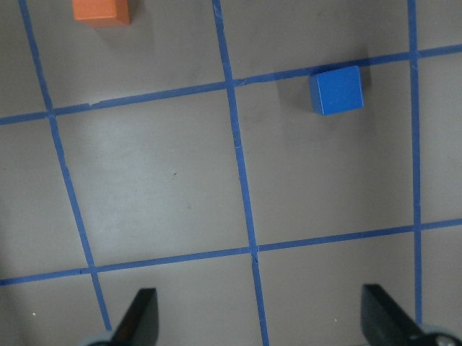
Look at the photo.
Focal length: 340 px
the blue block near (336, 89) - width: 5.8 cm.
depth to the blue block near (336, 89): 39.3 cm.
